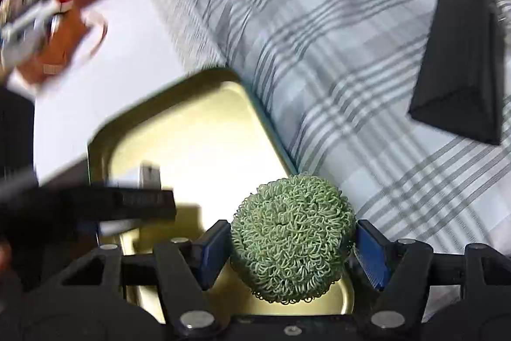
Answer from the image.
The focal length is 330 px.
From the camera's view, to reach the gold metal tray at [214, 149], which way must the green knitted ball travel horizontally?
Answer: Left
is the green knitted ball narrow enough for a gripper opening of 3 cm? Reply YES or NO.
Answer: NO
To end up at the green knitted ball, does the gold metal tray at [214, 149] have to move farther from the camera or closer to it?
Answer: Closer
